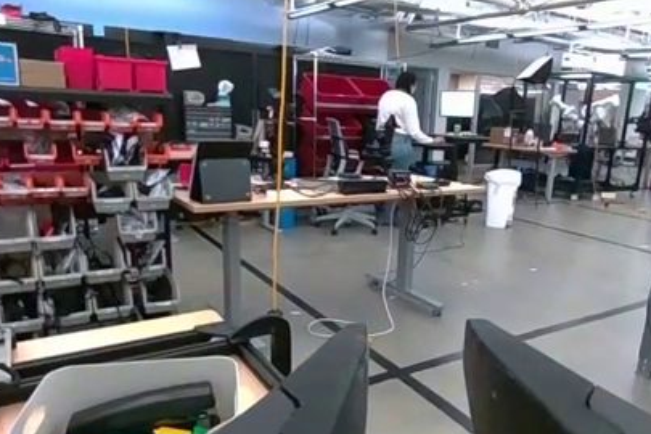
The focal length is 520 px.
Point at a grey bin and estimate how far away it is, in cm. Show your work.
Pixel: (5, 219)
Opposite edges: (8, 208), (8, 253)
Apparent size = 253 - 208 = 45 px
Physical size ≈ 17.7 cm
Distance from the camera = focal length * physical size / apparent size = 520 * 17.7 / 45 = 204.5 cm
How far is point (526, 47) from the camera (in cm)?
594.7
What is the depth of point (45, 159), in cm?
200.9
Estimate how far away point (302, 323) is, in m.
3.01
